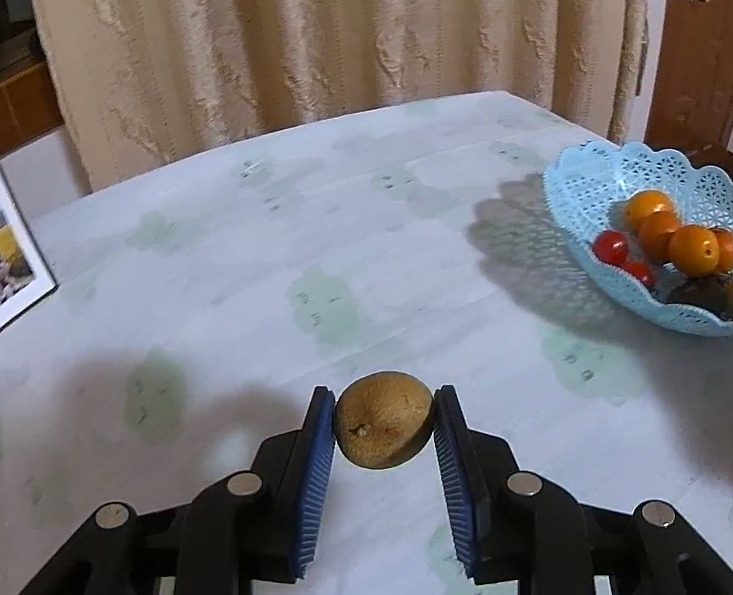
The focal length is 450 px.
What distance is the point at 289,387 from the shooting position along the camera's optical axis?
24.4 cm

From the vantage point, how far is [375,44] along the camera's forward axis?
2.028ft

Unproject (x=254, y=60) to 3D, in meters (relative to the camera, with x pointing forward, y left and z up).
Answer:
(0.625, 0.182, 0.376)

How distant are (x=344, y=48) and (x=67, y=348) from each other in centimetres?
62.0

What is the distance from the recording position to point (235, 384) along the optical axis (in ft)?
0.811

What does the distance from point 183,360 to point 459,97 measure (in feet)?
1.563

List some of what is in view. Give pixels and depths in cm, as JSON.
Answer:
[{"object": "tablecloth", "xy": [215, 279], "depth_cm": 31.7}]

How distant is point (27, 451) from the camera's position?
0.212m

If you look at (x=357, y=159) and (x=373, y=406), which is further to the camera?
(x=357, y=159)

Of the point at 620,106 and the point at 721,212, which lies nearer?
the point at 721,212

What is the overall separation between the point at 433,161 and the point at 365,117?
11.5cm

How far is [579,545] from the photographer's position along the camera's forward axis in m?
0.057

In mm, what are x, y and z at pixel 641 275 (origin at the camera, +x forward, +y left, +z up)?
(248, -177, 13)

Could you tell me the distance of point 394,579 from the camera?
163 millimetres

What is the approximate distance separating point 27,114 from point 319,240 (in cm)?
58.4

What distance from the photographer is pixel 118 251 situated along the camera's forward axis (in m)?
0.356

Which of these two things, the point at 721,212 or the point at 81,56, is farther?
the point at 81,56

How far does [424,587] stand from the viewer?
15.9cm
